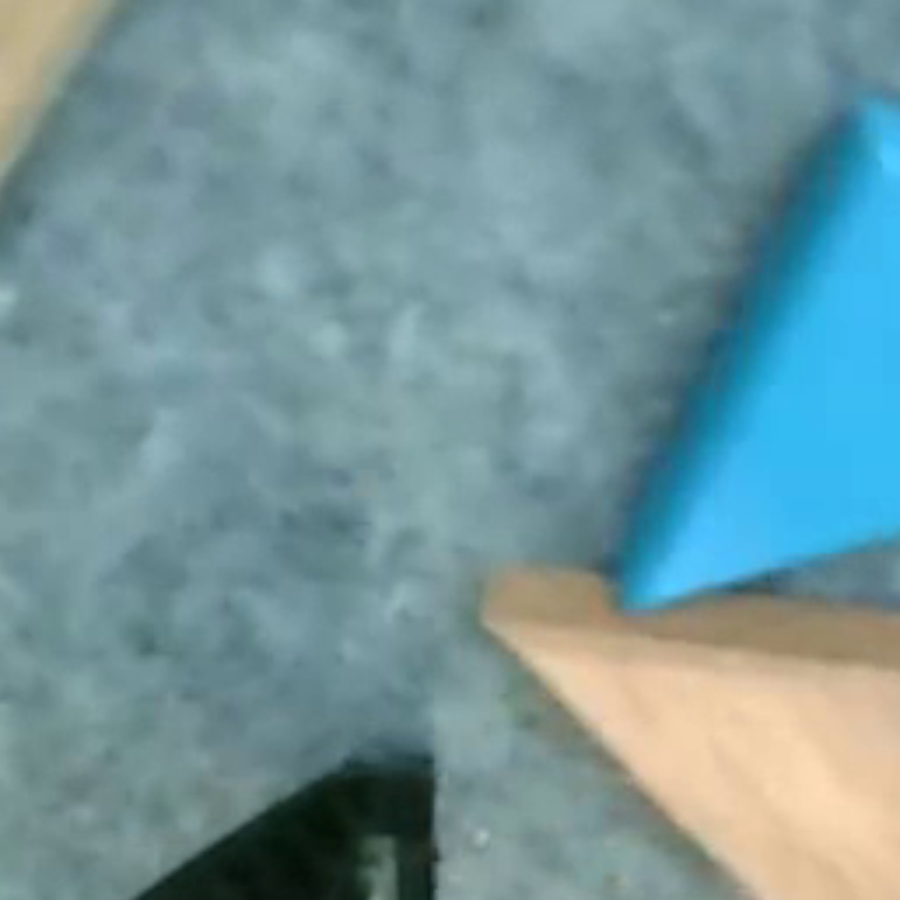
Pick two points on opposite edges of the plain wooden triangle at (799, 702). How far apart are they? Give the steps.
True span ≈ 2.0 cm
Endpoints: (680, 822), (888, 614)
Span in the image = √((888 - 680)² + (822 - 614)²) = 294 px
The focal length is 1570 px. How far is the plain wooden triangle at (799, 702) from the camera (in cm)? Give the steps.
Distance = focal length · true span / span in the image = 1570 · 2.0 / 294 = 10.7 cm
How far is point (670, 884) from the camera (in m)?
0.12
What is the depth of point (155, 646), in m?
0.11
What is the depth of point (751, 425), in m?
0.09
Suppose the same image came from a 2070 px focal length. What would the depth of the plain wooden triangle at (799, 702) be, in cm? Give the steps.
Distance = focal length · true span / span in the image = 2070 · 2.0 / 294 = 14.1 cm
